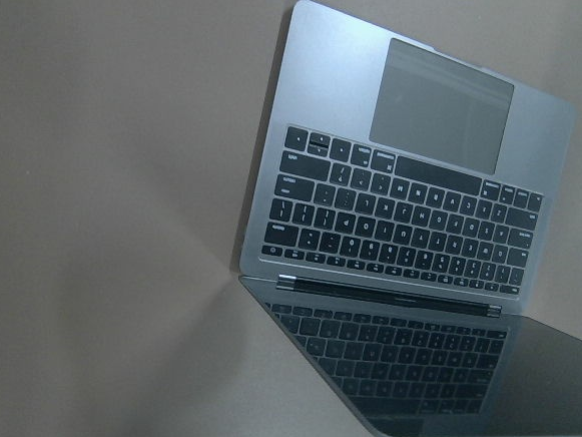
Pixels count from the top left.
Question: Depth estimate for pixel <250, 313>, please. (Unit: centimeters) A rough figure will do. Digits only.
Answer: 37

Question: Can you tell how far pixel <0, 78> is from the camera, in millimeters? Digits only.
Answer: 288

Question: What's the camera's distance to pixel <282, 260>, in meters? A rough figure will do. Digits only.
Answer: 0.36

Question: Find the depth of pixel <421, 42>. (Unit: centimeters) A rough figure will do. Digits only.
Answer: 39

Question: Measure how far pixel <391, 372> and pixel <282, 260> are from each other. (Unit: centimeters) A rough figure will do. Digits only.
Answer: 15

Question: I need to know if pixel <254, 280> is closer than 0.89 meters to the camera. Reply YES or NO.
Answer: YES

